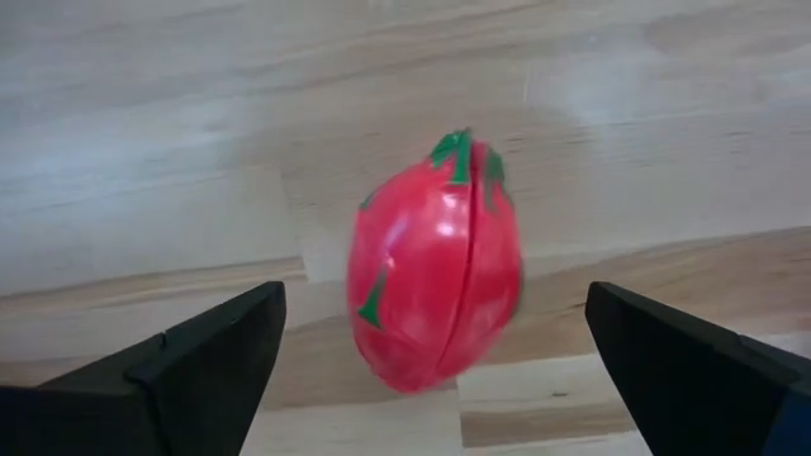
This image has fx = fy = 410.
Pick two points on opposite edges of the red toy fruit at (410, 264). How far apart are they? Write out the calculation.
Physical span: about 4.4 cm
Opposite edges: (348, 271), (518, 252)
Span in the image = sqrt((518 - 348)^2 + (271 - 252)^2) = 171 px
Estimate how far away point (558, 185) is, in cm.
13.1
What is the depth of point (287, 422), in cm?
17.3
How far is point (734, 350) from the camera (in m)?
0.069
